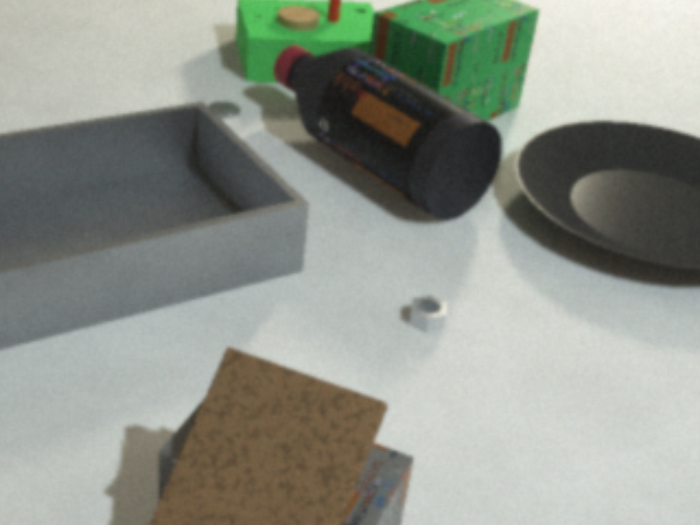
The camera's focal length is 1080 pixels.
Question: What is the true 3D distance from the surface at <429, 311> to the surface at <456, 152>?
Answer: 11.3 centimeters

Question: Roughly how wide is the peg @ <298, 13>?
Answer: 3.2 centimeters

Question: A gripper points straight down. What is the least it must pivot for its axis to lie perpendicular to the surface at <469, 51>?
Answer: 90 deg

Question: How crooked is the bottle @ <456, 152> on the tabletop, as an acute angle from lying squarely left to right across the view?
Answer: 49 deg

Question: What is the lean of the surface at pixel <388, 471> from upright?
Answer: 89 deg

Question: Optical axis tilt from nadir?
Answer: 57 deg

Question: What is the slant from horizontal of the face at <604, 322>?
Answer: 0 deg

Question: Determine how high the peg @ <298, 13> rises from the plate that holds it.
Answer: 0.7 centimeters

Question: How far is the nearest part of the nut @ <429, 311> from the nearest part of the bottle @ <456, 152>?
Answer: 8.3 centimeters

